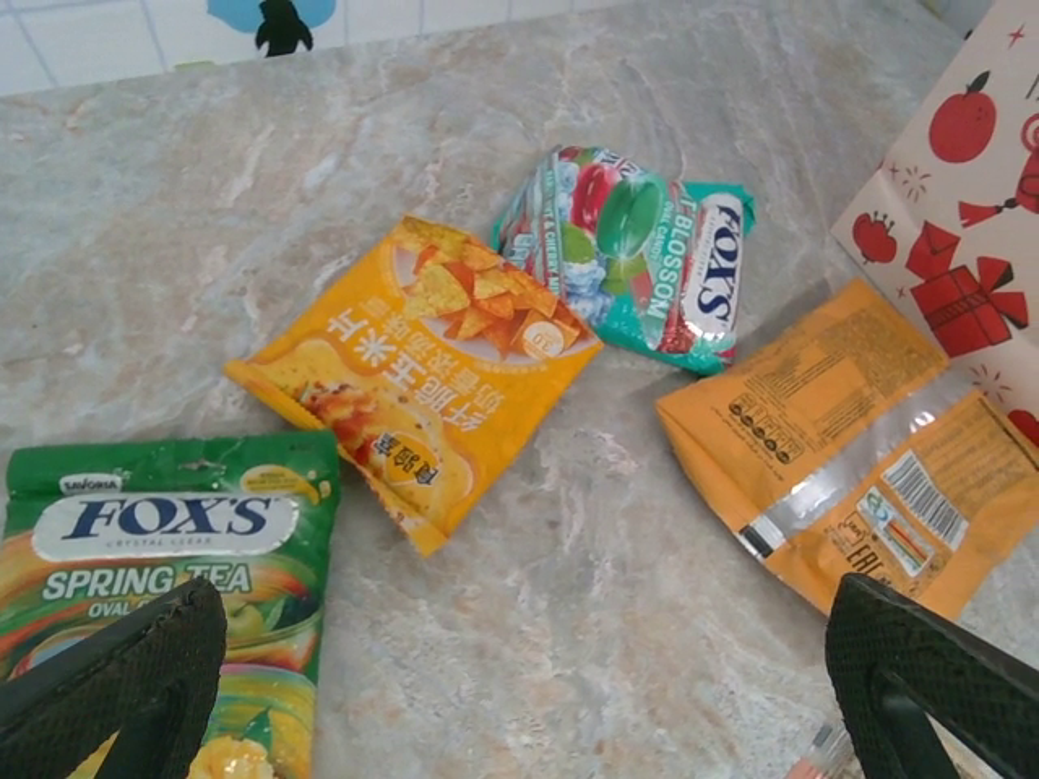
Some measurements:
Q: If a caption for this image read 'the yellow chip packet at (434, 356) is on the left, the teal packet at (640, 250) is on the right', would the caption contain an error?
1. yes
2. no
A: 2
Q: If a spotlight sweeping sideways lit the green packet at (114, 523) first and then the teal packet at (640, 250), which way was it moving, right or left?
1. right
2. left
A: 1
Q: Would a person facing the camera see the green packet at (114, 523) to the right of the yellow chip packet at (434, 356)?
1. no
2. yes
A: 2
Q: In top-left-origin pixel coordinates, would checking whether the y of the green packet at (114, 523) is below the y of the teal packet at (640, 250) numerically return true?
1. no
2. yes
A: 1
